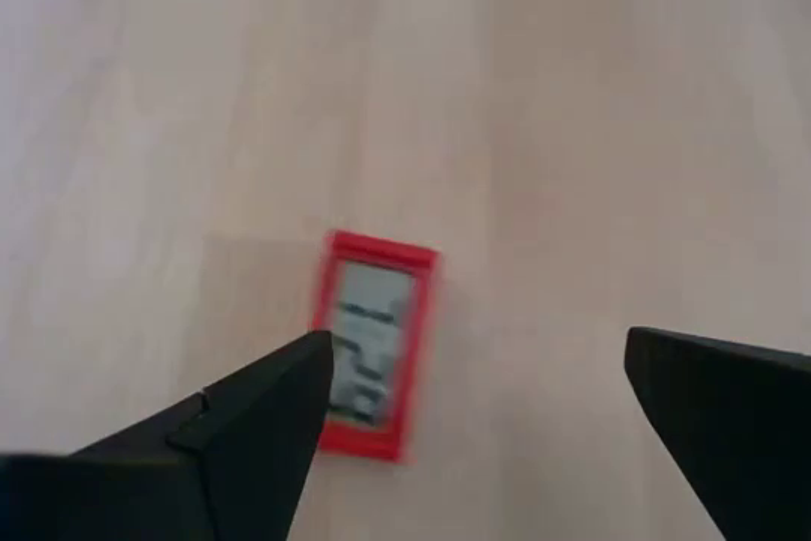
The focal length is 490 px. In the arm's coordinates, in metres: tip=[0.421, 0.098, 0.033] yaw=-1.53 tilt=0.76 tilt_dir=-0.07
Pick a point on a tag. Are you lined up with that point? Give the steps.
Tag: pixel (371, 341)
Where the gripper would land if it went straight down: (458, 386)
Gap right in the image ≈ -0.027 m
Gap up in the image ≈ 0.010 m
Image right, in the arm's axes = (cos(yaw), sin(yaw)) = (cos(-1.53), sin(-1.53)) = (0.041, -0.999)
Image up, in the arm's axes = (-sin(yaw), cos(yaw)) = (0.999, 0.041)
Move = gap right × image right + gap up × image up = -0.027 × (0.041, -0.999) + 0.010 × (0.999, 0.041) = (0.009, 0.027) m
Goal = tip + move = (0.421, 0.098) + (0.009, 0.027) = (0.430, 0.125) m
Distance to move = √(0.009² + 0.027²) = 0.028 m
Lined up (within 0.02 m)? 0.028 ≥ 0.02, so no
